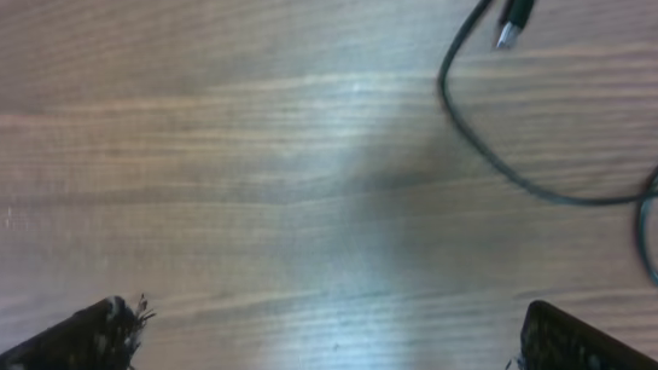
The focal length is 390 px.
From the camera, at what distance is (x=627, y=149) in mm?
250

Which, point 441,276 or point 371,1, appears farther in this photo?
point 441,276

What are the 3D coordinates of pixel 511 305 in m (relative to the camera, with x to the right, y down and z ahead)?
(0.133, 0.087, 0.284)

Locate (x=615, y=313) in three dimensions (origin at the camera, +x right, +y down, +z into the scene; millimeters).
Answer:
(200, 90, 271)

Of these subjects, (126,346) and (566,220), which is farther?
(566,220)

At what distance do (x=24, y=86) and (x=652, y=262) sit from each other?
19.31 inches

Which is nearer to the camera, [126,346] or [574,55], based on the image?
[126,346]

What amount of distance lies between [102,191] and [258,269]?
0.483 ft

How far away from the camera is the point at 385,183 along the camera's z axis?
283 millimetres

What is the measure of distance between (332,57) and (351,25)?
0.080 ft

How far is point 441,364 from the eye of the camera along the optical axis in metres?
0.303

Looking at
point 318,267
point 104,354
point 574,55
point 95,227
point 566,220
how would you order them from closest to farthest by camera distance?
1. point 104,354
2. point 574,55
3. point 566,220
4. point 318,267
5. point 95,227

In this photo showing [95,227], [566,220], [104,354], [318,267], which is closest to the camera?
[104,354]

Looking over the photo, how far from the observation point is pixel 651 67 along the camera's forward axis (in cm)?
23.8

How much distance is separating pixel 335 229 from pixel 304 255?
3.3 centimetres

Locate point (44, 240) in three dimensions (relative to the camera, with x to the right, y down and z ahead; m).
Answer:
(-0.252, 0.049, 0.348)

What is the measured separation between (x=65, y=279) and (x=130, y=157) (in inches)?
5.36

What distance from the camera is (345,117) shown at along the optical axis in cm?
27.8

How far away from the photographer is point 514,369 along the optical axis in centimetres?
29.3

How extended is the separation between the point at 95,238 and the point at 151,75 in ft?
0.493

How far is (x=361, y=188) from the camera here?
0.287 metres

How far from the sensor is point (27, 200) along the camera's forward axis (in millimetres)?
342

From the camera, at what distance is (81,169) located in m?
0.326
